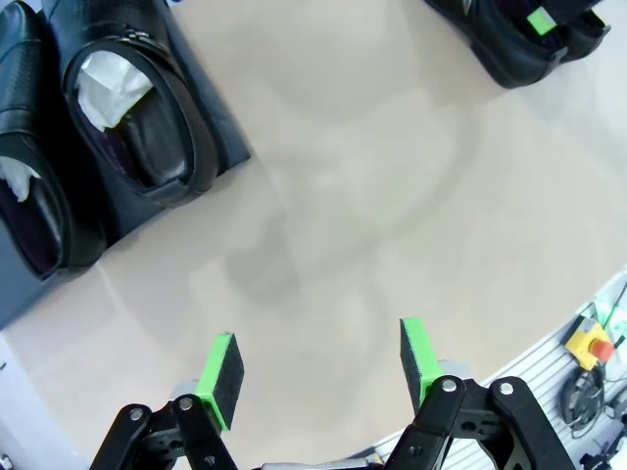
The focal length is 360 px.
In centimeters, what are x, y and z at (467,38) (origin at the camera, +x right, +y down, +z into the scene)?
(18.6, -24.6, 35.7)

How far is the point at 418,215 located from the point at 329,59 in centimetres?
19.8

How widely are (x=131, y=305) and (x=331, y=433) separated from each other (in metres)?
0.289

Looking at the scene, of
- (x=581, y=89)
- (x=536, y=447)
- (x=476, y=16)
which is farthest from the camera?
(x=581, y=89)

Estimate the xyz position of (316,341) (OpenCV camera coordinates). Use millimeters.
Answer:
(2, 113, 388)

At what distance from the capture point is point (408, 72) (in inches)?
14.15

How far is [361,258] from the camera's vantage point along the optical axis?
380mm

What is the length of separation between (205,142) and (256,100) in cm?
14.2

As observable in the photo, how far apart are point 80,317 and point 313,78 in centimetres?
39.6

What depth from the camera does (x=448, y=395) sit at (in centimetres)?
9.2

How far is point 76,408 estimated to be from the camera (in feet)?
1.256

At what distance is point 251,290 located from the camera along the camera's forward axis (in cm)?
37.8

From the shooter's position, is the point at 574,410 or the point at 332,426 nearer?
the point at 332,426

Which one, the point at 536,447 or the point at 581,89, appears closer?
the point at 536,447

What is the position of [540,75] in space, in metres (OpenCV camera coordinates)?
(0.246, -0.181, 0.305)

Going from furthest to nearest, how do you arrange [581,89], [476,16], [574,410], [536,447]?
[574,410] > [581,89] > [476,16] > [536,447]

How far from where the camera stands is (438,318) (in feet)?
1.290

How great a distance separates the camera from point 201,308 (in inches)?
14.84

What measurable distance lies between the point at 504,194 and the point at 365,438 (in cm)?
34.9

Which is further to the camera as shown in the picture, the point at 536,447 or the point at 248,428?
the point at 248,428

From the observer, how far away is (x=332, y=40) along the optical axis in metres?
0.351

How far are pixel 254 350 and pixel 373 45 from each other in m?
0.369

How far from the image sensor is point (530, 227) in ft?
1.273
